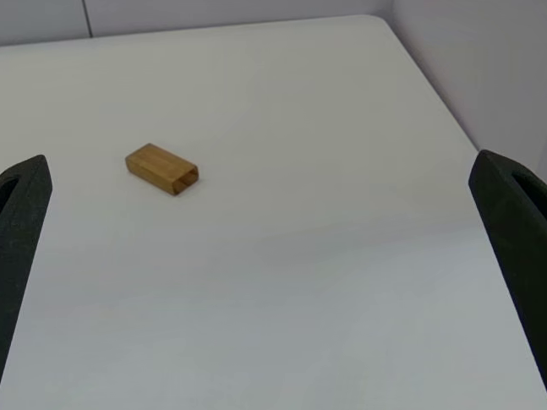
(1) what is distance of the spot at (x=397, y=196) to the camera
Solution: It's about 417 mm away.
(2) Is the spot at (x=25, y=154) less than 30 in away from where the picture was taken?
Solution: Yes
